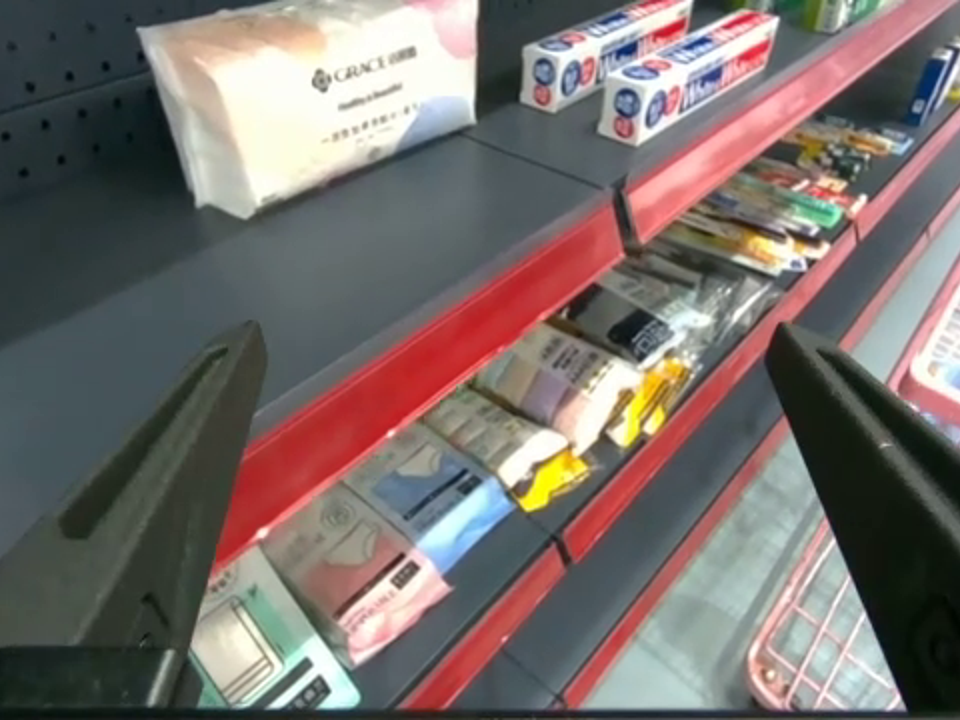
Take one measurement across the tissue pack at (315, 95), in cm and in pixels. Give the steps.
True span ≈ 21.2 cm
Edge pixels: (170, 127), (475, 62)
Span in the image = √((475 - 170)² + (127 - 62)²) = 312 px
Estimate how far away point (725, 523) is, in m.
1.318
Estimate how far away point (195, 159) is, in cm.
40.5
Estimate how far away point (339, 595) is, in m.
0.644
